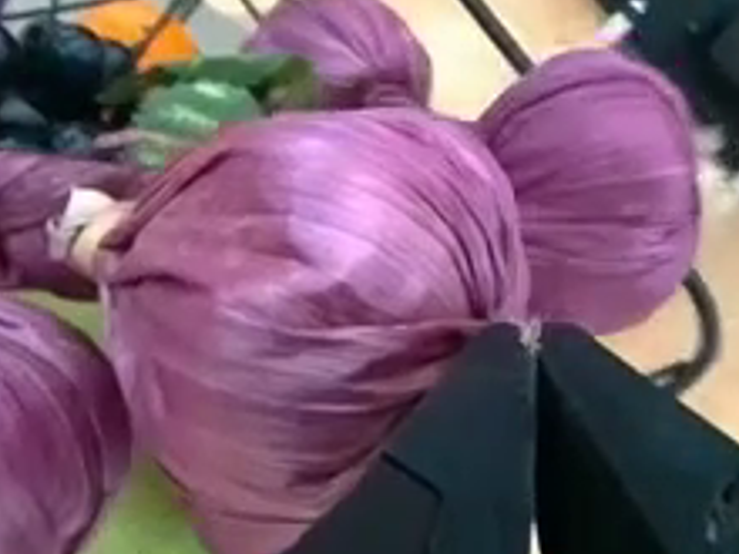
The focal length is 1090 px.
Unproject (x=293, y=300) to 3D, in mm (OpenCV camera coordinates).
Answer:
(-8, 2, 118)

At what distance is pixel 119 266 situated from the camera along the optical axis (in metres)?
0.132

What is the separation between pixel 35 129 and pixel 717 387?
0.325 meters

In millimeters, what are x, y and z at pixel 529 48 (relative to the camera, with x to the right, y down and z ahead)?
(83, -119, 559)

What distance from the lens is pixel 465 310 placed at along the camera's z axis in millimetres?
124

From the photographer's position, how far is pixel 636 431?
3.14 inches

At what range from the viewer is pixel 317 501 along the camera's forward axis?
123 mm

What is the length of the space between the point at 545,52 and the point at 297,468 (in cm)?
47.4

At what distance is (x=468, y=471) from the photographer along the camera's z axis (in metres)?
0.074

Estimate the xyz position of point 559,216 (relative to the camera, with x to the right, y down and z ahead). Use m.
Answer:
(0.028, -0.009, 0.158)

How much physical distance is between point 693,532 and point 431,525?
0.016m

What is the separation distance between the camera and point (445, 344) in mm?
120

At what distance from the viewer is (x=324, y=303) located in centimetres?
11.8

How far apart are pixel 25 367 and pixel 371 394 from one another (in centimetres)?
5.0

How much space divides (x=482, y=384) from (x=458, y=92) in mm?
426

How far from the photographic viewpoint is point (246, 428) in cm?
12.2

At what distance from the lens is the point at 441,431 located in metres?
0.081
